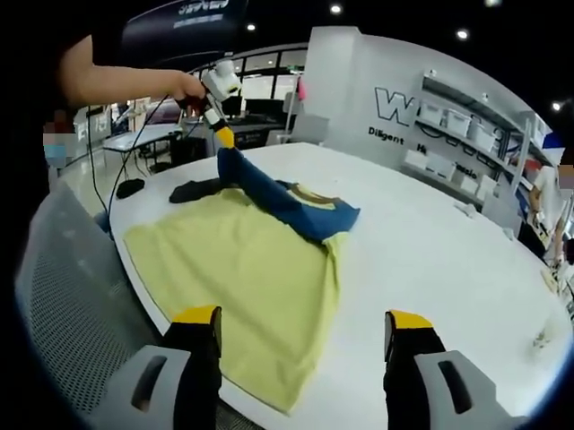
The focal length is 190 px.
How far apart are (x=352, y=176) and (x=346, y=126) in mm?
2169

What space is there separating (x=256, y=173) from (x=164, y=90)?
11.94 inches

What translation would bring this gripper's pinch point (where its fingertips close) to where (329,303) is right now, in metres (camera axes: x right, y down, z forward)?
(0.027, 0.040, 0.084)

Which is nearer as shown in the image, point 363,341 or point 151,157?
point 363,341

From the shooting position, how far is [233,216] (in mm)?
342

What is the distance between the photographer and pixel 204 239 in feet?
0.913

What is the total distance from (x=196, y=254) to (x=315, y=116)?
254.1 centimetres

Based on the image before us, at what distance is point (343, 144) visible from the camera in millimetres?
2549

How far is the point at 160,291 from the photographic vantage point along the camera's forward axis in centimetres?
18.2

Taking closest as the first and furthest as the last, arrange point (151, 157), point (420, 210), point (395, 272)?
point (395, 272), point (420, 210), point (151, 157)

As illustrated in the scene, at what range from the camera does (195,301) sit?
7.33 inches

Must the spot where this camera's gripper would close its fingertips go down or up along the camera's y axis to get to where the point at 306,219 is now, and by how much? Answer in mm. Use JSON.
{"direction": "up", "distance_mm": 64}

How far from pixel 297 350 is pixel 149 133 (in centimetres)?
75.9

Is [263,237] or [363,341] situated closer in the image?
[363,341]

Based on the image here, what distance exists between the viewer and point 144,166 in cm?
255.6

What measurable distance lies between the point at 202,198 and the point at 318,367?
1.290 ft

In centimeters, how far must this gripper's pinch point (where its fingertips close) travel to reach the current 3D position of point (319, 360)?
8.9

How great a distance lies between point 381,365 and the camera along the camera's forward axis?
15.0cm

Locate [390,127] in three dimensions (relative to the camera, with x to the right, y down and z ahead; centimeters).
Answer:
(129.5, -134.3, 215.6)

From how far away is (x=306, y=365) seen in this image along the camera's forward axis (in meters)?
0.146

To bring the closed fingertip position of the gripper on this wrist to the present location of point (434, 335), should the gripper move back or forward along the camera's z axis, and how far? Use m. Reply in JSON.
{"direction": "back", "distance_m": 0.067}

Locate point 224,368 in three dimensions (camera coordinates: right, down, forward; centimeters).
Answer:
(-6.9, 13.7, 13.1)

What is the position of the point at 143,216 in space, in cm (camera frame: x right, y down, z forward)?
(-32.2, -1.6, 30.1)

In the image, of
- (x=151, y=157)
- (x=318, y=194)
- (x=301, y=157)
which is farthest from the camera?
(x=151, y=157)

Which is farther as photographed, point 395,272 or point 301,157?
point 301,157

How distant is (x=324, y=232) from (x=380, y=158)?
2.559 metres

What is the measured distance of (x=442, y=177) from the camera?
5.360 ft
